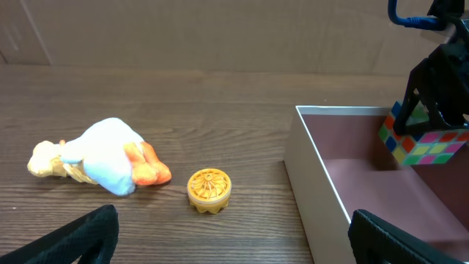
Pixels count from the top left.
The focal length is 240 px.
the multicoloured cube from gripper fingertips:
11 inches
